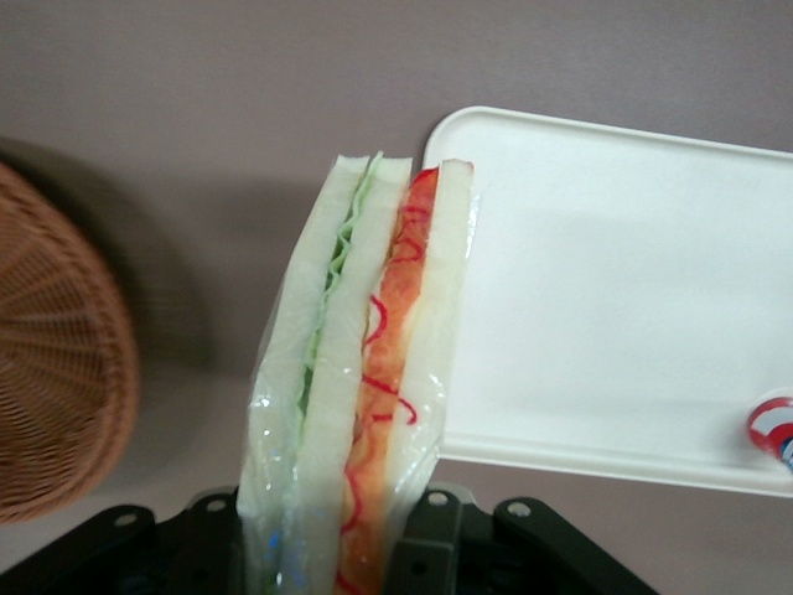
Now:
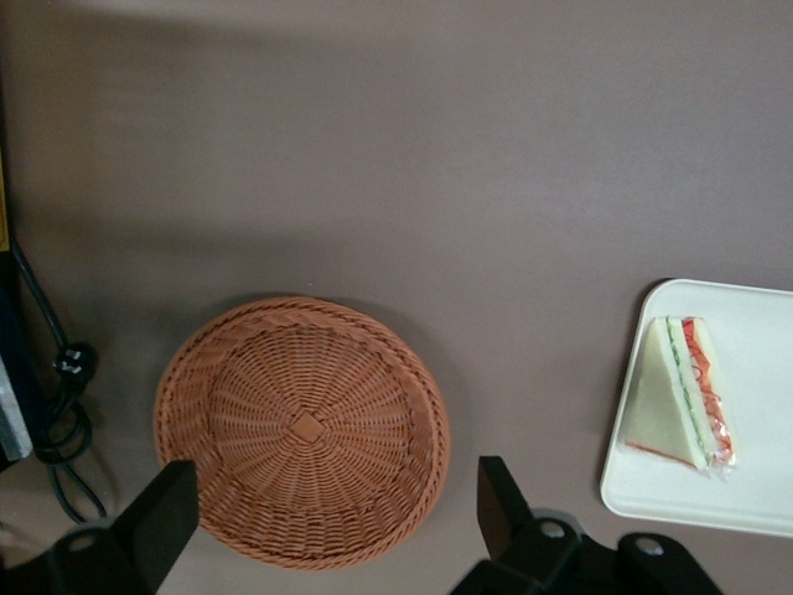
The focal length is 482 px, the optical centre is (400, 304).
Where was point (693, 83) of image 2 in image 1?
out of view
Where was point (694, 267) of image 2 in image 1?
[497, 97]
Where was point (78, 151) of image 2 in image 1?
out of view
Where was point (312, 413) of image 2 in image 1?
out of view
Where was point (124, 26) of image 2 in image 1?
out of view
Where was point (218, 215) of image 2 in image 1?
out of view
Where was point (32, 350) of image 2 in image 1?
out of view
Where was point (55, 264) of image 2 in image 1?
out of view
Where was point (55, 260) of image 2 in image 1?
out of view
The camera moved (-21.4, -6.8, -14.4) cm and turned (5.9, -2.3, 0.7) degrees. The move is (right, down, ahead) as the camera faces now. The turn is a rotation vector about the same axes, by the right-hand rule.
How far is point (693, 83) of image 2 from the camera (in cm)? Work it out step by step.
Match in image 1: out of view, so can't triangulate
Depth ≈ 43.5 cm
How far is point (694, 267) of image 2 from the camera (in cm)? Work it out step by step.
Match in image 1: (497, 97)
Lens distortion: small
Without the rotation = (497, 97) rotated by (-5.9, 2.3, -0.7) degrees = (511, 151)
Shift in x = 511 − 694 = -183 px
Pixels from centre = 511 − 400 = 111 px
Depth = (focal length × move right − pixels from centre × move ahead) / shift = (482 × (-21.4) − 111 × (-14.4)) / (-183) = (-10314.8 − (-1598.4)) / (-183) = -8716.4 / (-183) = 47.6 cm
